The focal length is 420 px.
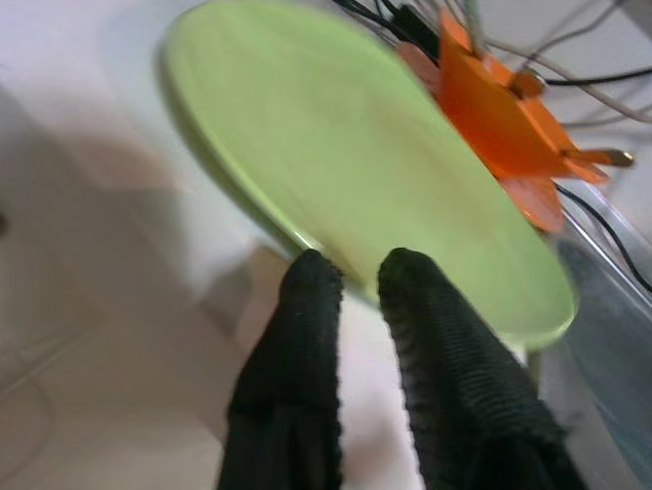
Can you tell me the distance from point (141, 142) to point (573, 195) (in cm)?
56.8

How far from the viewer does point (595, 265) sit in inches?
18.54

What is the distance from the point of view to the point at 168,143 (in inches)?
5.46

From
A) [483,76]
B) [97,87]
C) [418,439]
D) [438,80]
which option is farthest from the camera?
[438,80]

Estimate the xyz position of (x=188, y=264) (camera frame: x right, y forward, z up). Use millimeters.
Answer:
(-39, 117, -6)

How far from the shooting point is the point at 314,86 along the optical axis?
0.219m

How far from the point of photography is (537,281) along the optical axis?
0.769 ft

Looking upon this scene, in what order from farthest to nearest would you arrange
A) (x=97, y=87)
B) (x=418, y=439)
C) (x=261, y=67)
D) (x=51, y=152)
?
1. (x=261, y=67)
2. (x=97, y=87)
3. (x=51, y=152)
4. (x=418, y=439)

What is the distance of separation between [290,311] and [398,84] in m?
0.258

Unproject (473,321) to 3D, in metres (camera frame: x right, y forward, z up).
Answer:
(0.025, 0.070, -0.013)

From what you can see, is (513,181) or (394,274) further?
(513,181)

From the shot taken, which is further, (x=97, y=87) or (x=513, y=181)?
(x=513, y=181)

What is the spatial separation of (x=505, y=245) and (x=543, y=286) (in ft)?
0.115

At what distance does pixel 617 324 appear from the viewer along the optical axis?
0.489m

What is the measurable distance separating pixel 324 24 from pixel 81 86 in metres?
0.153

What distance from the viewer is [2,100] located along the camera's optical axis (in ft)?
0.401

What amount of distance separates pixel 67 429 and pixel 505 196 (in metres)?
0.286

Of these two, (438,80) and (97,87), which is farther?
(438,80)

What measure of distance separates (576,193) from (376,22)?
1.124 feet

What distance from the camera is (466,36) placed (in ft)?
1.038

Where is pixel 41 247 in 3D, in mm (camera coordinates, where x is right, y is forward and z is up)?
(-73, 106, -1)

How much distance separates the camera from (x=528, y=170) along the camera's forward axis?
1.106 ft

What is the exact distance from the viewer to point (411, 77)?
0.302 m
